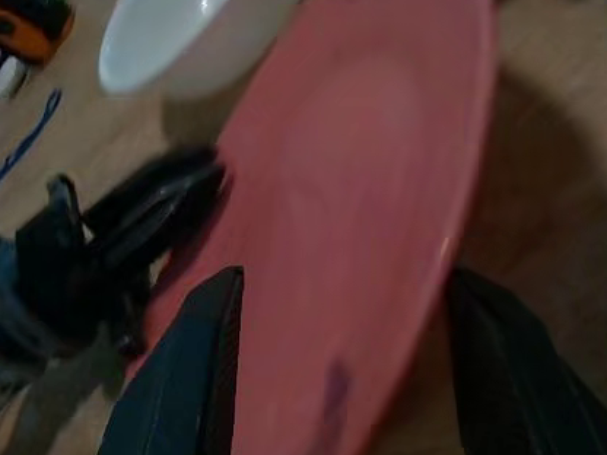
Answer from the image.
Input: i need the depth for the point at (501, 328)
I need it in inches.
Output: 3.4 in.
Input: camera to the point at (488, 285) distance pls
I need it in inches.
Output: 3.8 in.
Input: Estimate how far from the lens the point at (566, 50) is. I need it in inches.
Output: 6.9 in.
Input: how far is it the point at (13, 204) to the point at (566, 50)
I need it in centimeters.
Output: 51.7 cm.
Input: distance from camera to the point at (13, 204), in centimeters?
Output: 54.9 cm.
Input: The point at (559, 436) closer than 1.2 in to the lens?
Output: No.
